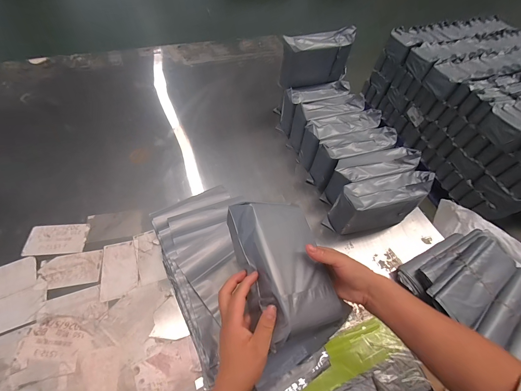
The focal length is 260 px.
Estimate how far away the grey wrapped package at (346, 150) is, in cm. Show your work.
Edges: (309, 182), (394, 129)
Real size ≈ 28.4 cm
Size in pixels = √((394 − 309)² + (182 − 129)²) = 100 px
Depth = focal length × real size / size in pixels = 260 × 28.4 / 100 = 73.8 cm
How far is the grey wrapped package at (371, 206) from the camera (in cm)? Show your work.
Edges: (327, 214), (429, 193)
Real size ≈ 26.1 cm
Size in pixels = √((429 − 327)² + (214 − 193)²) = 104 px
Depth = focal length × real size / size in pixels = 260 × 26.1 / 104 = 65.2 cm
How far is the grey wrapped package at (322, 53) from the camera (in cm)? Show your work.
Edges: (280, 84), (356, 27)
Real size ≈ 29.4 cm
Size in pixels = √((356 − 280)² + (84 − 27)²) = 95 px
Depth = focal length × real size / size in pixels = 260 × 29.4 / 95 = 80.5 cm
